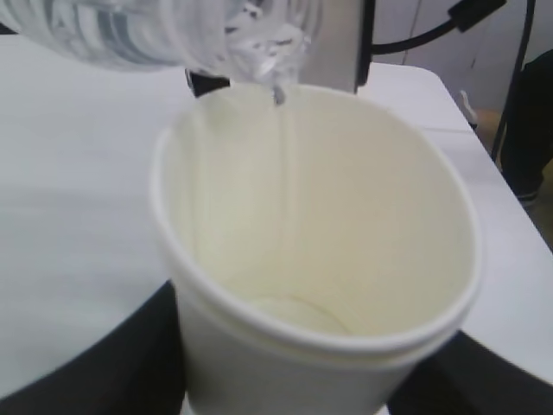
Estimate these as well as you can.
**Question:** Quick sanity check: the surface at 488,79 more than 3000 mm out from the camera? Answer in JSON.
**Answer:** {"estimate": false}

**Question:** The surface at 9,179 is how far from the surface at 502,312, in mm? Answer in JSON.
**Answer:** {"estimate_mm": 305}

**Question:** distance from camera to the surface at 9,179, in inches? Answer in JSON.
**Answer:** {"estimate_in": 10.9}

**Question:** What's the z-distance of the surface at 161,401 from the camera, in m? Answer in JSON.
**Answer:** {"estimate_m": 0.089}

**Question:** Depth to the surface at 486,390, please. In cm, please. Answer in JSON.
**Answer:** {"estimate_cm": 6.6}

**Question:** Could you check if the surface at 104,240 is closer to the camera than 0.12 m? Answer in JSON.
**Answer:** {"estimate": false}

